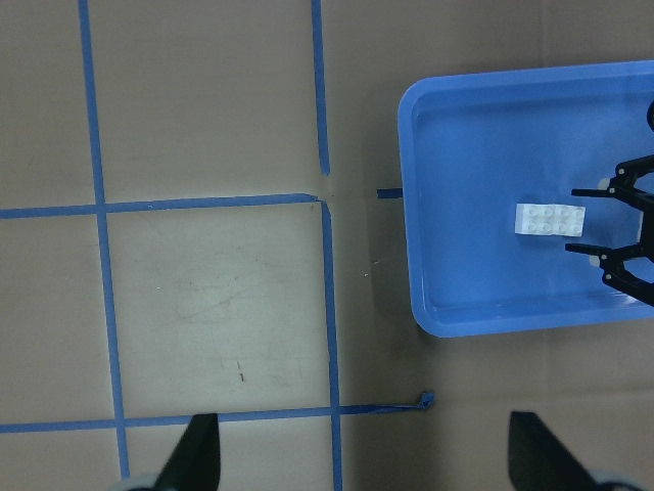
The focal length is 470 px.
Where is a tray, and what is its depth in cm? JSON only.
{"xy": [492, 142], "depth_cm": 51.1}
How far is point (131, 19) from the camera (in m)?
0.49
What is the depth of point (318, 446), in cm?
53.6
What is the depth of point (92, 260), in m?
0.51
